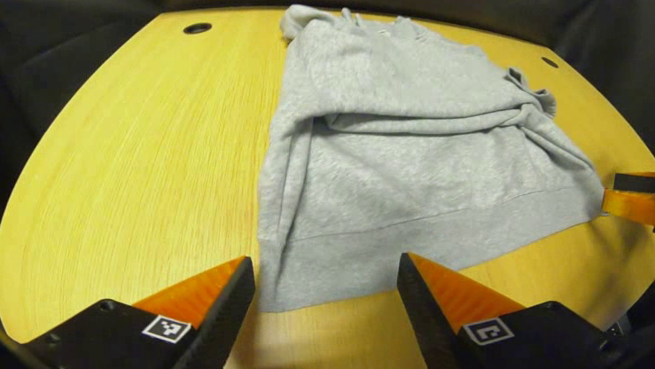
Input: Please report the distance between the lens and point (250,338).
Output: Approx. 14.4 cm.
Input: Could you estimate how far point (196,284) is from the camera?
Output: Approx. 11.4 cm.
Input: What's the range from the camera to point (526,205)?
Output: Approx. 21.1 cm.
Input: Which object has the greater depth, point (540,19) or point (314,68)?
Output: Point (540,19).
Input: Checking: how far is point (327,99) from my camera right now?
Output: Approx. 22.2 cm.
Input: the camera and point (244,278) more than 24 cm apart? (Y/N)
Output: N.
